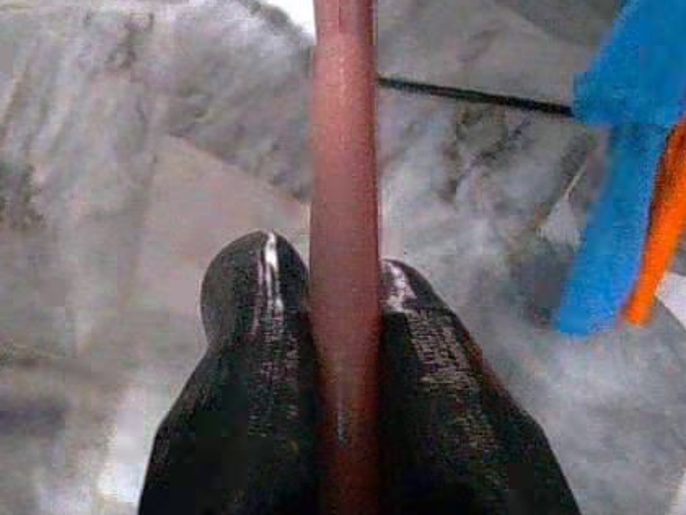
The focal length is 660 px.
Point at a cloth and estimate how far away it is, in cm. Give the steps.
Pixel: (611, 93)
Opposite edges: (577, 79), (684, 117)
Apparent size = √((684 − 577)² + (117 − 79)²) = 114 px
Physical size ≈ 9.7 cm
Depth = focal length × physical size ÷ apparent size = 660 × 9.7 ÷ 114 = 56.2 cm
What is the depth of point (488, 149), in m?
1.165
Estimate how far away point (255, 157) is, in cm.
114.0
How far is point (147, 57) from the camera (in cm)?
133.6
